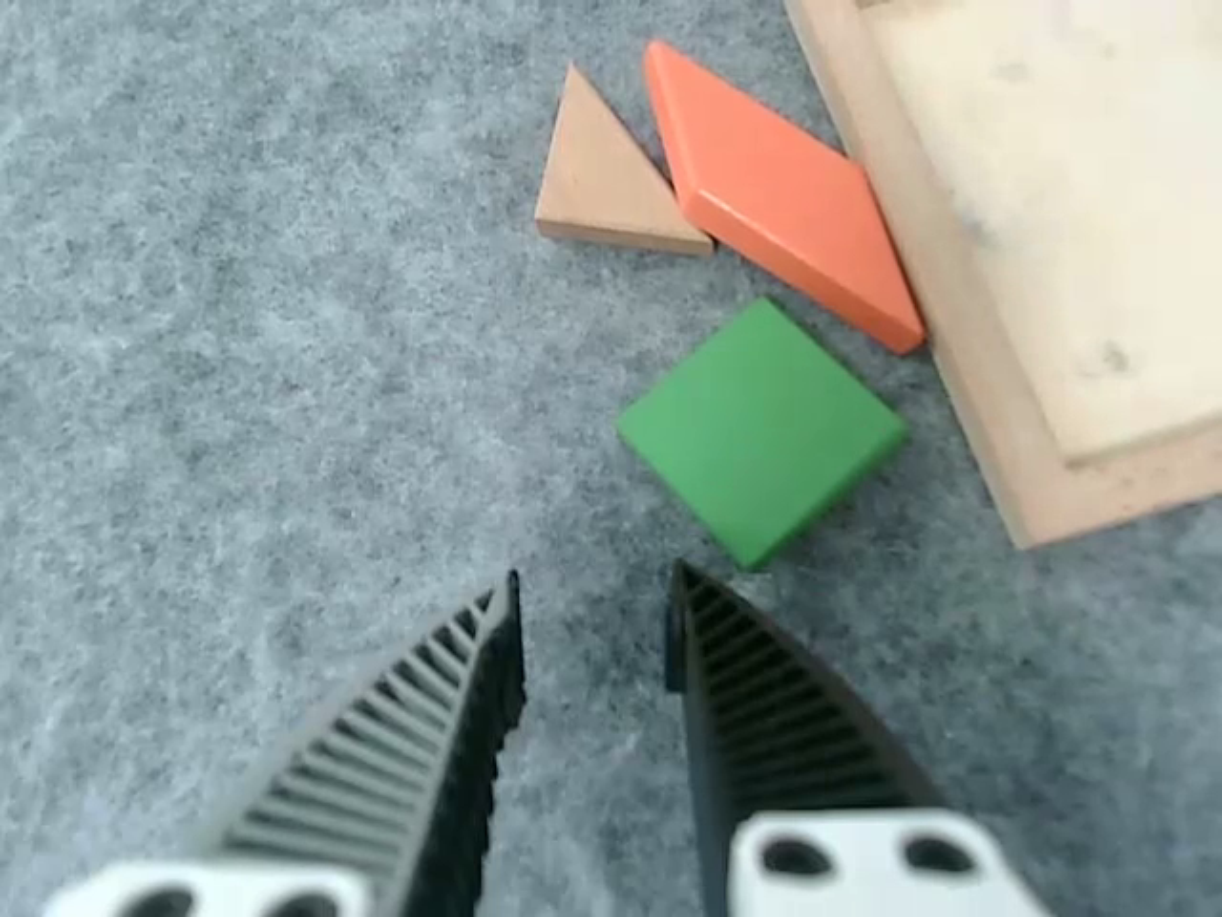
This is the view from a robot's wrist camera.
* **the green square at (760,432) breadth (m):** 0.033
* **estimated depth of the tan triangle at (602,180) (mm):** 155
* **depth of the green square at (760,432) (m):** 0.136
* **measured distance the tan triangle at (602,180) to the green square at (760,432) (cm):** 5.5
